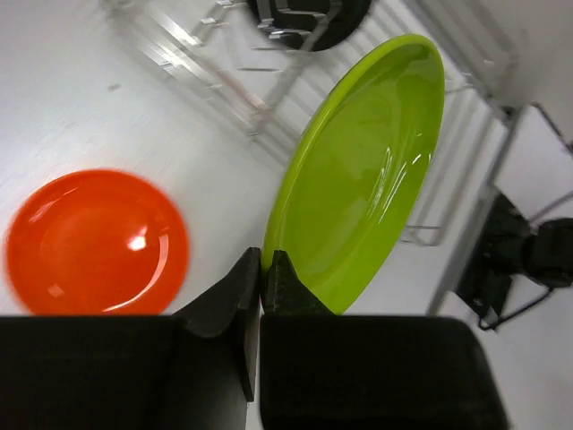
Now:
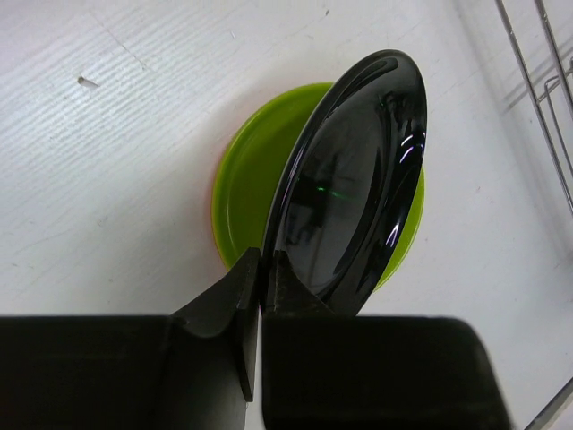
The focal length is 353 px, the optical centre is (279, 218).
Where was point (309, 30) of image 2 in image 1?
[58, 140]
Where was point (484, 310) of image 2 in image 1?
hidden
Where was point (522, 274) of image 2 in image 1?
hidden
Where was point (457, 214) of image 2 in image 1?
[239, 227]
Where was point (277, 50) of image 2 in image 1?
[36, 159]
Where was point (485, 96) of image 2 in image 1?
[226, 140]
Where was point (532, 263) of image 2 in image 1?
hidden
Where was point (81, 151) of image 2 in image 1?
out of view
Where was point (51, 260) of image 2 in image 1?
out of view
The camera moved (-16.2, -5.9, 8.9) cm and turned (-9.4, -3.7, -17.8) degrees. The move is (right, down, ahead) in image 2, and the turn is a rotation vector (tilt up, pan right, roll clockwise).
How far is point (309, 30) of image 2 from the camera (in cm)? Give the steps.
Match in image 1: (58, 140)
Lens distortion: small
Corrected for the turn = (58, 140) rotated by (9.4, 3.7, 17.8) degrees = (119, 17)
Parallax in x = 119 - 309 = -190 px
Pixels from centre = 119 - 279 = -160 px
Depth = (focal length × move right - pixels from centre × move ahead) / parallax = (353 × (-16.2) - (-160) × 8.9) / (-190) = (-5718.6 - (-1424)) / (-190) = -4294.6 / (-190) = 22.6 cm
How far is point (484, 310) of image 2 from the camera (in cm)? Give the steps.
Match in image 1: hidden, so can't triangulate
Estimated depth ≈ 33.4 cm
